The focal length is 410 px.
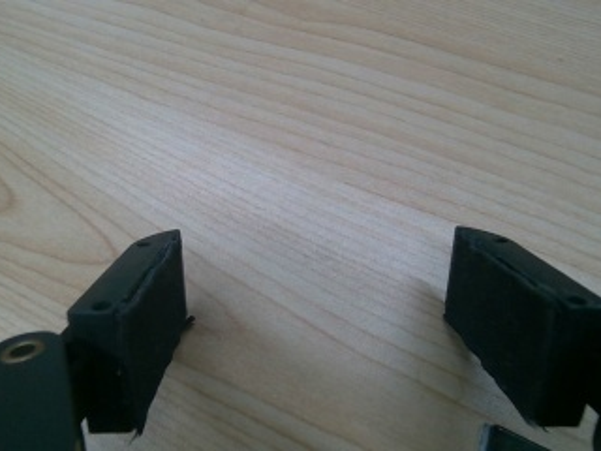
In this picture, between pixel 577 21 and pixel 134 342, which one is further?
pixel 577 21

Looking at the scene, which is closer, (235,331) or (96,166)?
(235,331)

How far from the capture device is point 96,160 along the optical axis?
0.129 m

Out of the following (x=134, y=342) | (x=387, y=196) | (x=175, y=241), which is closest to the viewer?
(x=134, y=342)

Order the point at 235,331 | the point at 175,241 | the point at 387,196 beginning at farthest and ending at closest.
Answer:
the point at 387,196 → the point at 235,331 → the point at 175,241

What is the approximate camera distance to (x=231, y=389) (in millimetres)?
96

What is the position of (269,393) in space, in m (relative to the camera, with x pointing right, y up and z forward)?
(-0.007, -0.040, 0.096)

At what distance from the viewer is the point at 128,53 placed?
0.508ft

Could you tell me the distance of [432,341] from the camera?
10.4cm

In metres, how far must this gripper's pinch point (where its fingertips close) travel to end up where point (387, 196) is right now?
0.030

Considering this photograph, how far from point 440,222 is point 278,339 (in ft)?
0.191

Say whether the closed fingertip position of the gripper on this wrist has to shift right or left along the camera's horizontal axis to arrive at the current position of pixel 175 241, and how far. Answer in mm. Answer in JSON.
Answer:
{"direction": "left", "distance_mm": 30}

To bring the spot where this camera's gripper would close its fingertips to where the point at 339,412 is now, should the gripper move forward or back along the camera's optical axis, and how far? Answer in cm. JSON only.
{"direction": "back", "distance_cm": 1.8}

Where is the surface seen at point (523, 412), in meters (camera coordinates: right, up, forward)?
(0.036, -0.031, 0.068)

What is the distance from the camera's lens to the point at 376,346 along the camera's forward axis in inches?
4.05

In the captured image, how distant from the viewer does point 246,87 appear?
0.148m

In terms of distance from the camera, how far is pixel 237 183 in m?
0.126

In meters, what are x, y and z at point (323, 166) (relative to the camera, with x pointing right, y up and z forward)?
(0.007, 0.019, 0.131)

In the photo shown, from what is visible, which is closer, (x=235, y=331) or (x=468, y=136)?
(x=235, y=331)

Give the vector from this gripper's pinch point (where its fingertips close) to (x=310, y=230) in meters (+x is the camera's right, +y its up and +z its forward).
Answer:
(-0.001, 0.005, 0.006)

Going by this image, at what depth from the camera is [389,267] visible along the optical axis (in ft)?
0.374

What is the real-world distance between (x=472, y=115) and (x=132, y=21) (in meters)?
0.139

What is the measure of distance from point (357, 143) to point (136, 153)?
0.239ft

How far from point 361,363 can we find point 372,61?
0.113m

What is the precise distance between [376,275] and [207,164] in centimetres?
6.3

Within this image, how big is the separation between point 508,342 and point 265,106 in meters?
0.106

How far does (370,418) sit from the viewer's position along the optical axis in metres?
0.095
